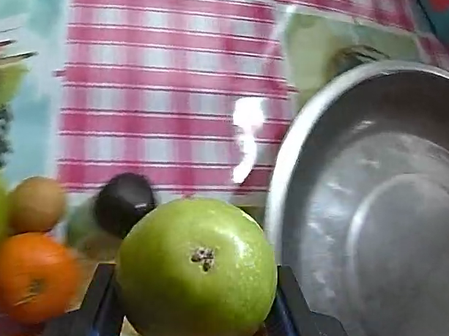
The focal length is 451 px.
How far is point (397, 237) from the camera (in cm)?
23.8
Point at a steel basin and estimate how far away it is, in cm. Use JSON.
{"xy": [415, 227], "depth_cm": 24.3}
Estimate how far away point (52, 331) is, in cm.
8.7
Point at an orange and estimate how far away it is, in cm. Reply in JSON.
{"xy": [33, 275], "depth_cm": 16.0}
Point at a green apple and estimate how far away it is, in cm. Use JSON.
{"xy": [196, 277], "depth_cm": 9.1}
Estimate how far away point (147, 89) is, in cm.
23.2
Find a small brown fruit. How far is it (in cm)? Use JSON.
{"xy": [36, 204], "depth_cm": 17.8}
